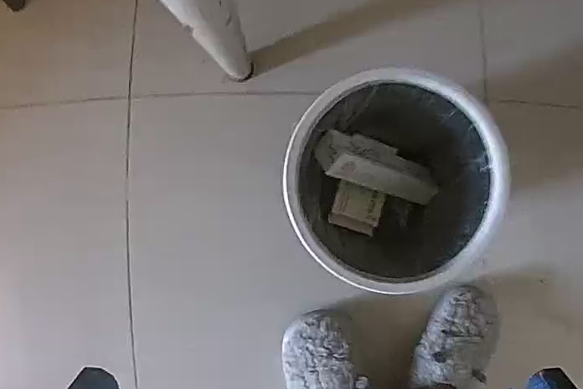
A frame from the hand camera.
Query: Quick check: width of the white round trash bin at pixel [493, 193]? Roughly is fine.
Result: 245 mm
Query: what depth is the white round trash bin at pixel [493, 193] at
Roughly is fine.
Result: 549 mm
